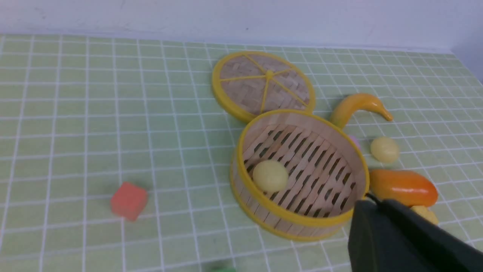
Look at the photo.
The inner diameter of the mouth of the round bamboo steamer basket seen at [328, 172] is 215mm.
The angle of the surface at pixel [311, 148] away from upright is 89°.
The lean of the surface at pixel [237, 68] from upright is 79°.
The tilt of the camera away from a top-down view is 42°.
